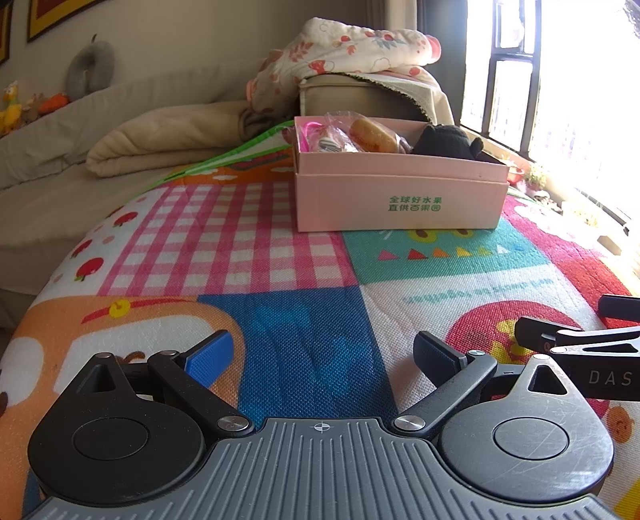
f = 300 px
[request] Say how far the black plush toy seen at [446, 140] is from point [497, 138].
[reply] 314.4 centimeters
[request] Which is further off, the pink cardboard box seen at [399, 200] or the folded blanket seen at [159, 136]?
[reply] the folded blanket
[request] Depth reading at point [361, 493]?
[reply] 4.0 centimeters
